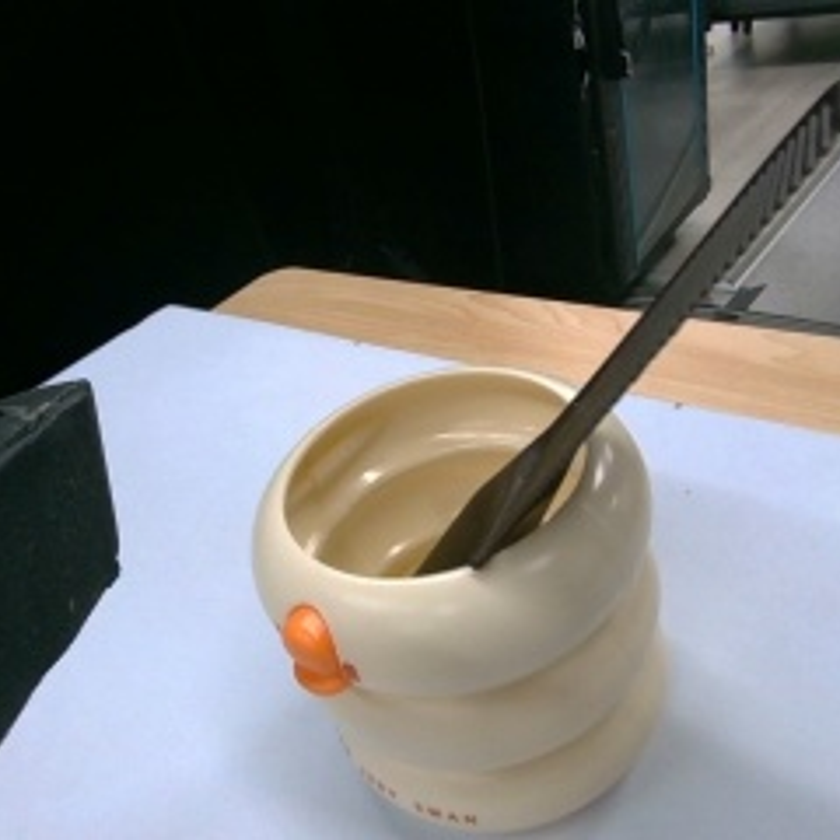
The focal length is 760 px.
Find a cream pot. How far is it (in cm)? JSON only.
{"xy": [463, 607], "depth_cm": 15.7}
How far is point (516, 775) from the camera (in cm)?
19.3
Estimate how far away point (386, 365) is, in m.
0.433
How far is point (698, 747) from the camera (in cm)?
21.9
